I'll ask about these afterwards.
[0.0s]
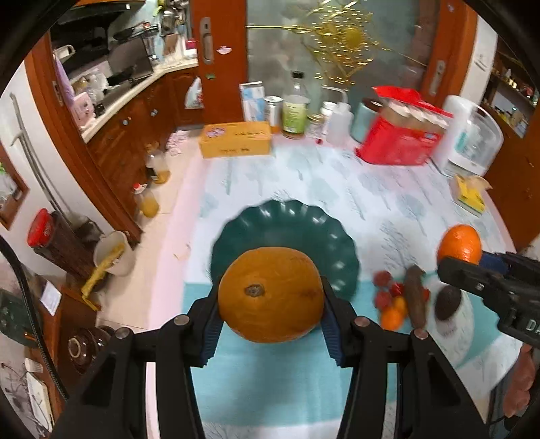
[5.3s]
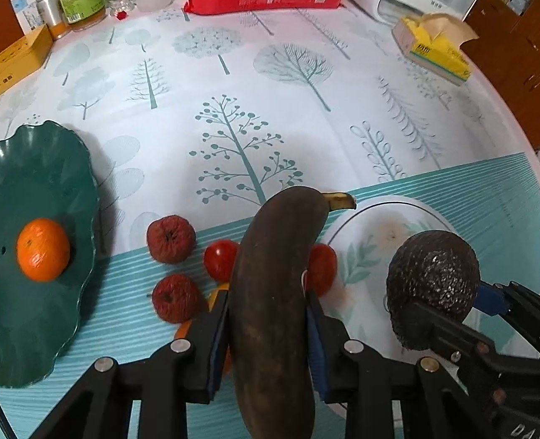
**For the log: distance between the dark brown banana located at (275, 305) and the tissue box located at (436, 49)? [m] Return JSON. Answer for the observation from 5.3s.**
{"value_m": 0.453}

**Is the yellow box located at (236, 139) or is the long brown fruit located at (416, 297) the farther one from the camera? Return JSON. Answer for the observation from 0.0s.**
{"value": "yellow box"}

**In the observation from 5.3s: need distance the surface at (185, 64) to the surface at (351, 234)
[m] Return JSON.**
{"value_m": 0.245}

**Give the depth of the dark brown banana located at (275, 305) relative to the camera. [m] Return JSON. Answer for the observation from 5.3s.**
{"value_m": 0.093}

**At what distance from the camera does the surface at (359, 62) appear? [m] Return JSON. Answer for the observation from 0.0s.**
{"value_m": 0.423}

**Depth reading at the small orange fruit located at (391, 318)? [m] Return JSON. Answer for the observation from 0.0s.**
{"value_m": 0.256}

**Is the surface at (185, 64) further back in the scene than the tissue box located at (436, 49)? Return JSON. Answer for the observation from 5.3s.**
{"value": false}

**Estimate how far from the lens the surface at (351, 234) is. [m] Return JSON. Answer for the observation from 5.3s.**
{"value_m": 0.195}

